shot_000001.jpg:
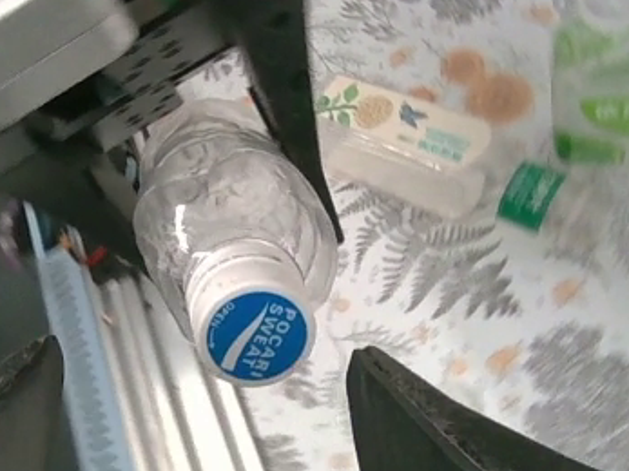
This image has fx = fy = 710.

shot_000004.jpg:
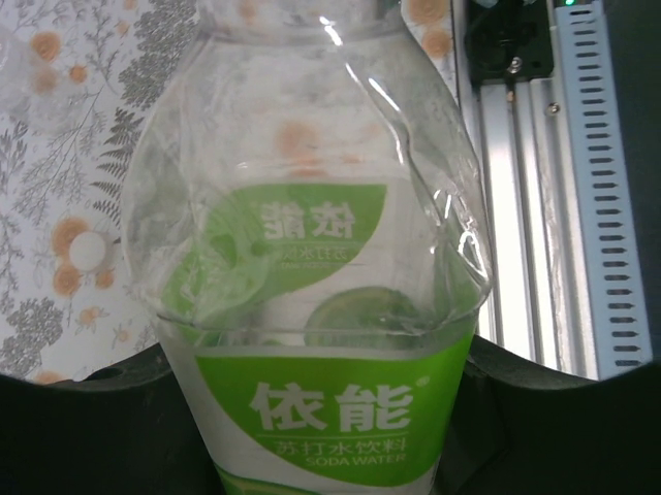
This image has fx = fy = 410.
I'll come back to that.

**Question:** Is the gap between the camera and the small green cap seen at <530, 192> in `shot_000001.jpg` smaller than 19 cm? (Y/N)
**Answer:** N.

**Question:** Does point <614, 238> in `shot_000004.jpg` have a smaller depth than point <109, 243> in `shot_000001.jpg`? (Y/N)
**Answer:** N.

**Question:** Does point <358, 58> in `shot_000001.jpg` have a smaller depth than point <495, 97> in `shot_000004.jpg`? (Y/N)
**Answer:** N.

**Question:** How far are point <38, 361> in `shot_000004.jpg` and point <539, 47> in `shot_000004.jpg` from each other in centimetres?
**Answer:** Approx. 53.7 cm.

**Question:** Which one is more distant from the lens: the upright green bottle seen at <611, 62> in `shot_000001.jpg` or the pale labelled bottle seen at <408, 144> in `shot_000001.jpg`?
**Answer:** The pale labelled bottle.

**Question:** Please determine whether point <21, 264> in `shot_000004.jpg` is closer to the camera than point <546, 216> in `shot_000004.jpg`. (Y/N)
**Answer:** N.

